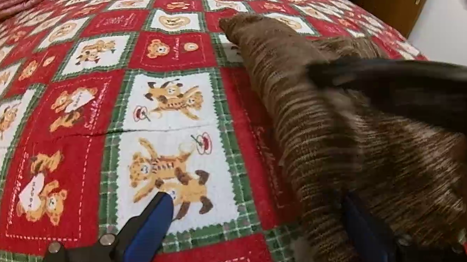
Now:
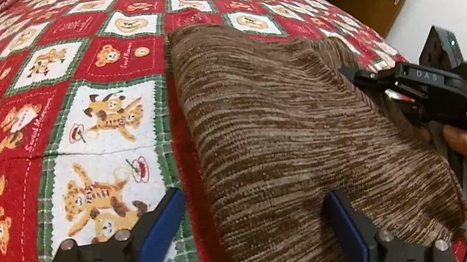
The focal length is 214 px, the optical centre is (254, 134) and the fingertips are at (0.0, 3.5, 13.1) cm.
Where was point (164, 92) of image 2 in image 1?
[219, 82]
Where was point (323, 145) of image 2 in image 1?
[369, 129]
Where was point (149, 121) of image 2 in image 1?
[209, 104]
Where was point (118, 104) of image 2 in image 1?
[177, 90]
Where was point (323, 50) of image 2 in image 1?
[362, 48]
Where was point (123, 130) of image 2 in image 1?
[185, 111]
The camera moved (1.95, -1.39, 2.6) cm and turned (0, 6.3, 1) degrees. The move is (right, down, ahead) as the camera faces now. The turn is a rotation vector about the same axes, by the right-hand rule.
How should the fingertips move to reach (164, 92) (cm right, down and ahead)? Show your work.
Match in image 1: (219, 82)
Lens distortion: too large to triangulate
Depth ≈ 16.7 cm
Right of the camera ≈ -7.6 cm
Down from the camera ≈ -3.5 cm
From the fingertips = (right, down, depth) - fingertips = (-7.6, -3.5, 16.7) - (0.0, 3.5, 13.1) = (-7.6, -7.0, 3.6) cm
Between the fingers? no
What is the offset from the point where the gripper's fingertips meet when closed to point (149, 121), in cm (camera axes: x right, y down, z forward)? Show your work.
Match in image 1: (209, 104)
Lens distortion: too large to triangulate
Depth ≈ 14.3 cm
Right of the camera ≈ -7.7 cm
Down from the camera ≈ -1.0 cm
From the fingertips = (right, down, depth) - fingertips = (-7.7, -1.0, 14.3) - (0.0, 3.5, 13.1) = (-7.7, -4.5, 1.2) cm
Between the fingers? no
